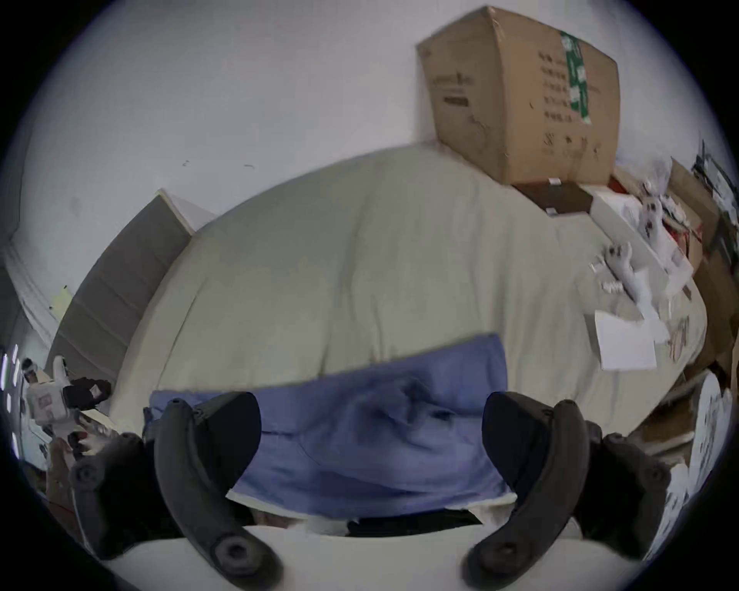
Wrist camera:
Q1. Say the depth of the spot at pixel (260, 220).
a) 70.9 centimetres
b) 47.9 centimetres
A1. a

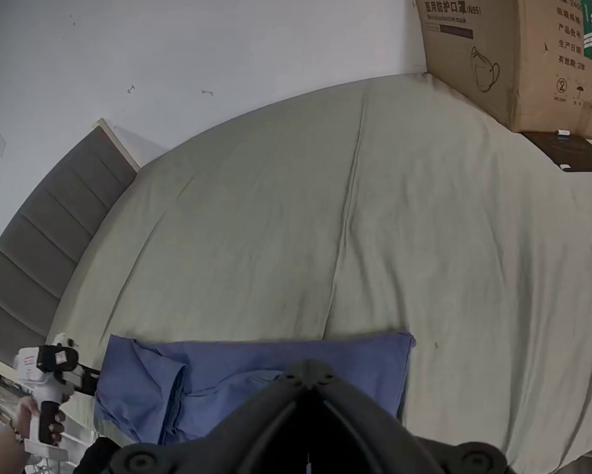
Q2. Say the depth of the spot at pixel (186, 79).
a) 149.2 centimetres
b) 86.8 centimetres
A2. b

